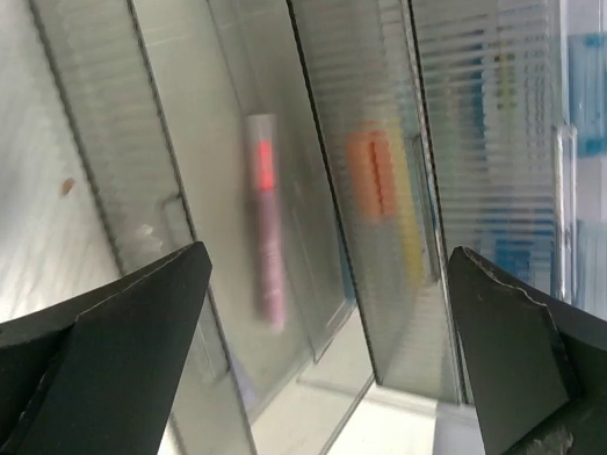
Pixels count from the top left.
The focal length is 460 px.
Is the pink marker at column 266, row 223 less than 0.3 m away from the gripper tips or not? Yes.
